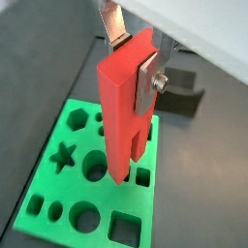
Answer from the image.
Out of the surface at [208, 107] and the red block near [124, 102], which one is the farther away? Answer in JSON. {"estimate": "surface at [208, 107]"}
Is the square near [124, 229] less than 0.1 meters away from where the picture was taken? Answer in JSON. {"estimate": false}
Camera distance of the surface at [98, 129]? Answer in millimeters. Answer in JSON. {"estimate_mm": 343}
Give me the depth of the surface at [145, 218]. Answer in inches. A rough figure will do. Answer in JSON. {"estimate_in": 10}
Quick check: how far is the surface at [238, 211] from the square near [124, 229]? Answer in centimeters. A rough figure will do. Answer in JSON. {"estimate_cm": 23}
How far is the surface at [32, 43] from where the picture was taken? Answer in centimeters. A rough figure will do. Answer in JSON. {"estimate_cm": 36}
